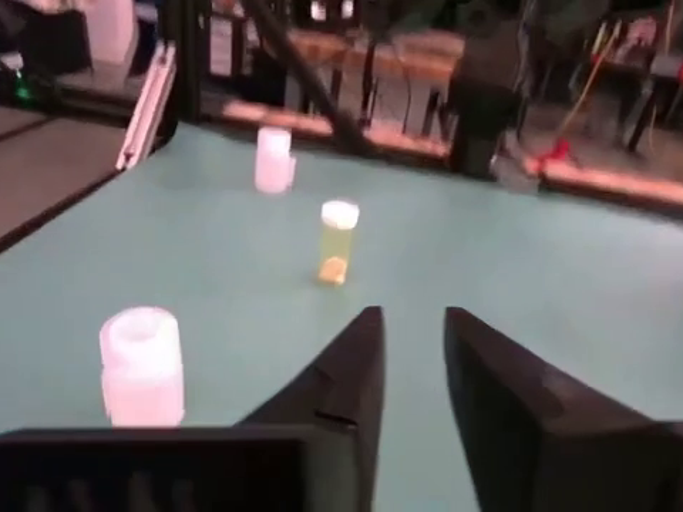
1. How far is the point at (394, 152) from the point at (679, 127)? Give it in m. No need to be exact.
That's roughly 4.36m.
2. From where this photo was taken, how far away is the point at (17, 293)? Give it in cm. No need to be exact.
Depth: 31cm.
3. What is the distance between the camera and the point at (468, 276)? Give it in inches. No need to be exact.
About 15in from the camera.
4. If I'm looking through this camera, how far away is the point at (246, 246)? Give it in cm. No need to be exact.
The point at (246, 246) sits about 39cm away.
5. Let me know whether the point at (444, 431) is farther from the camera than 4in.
Yes
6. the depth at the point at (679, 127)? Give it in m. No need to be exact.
The point at (679, 127) sits about 3.73m away.
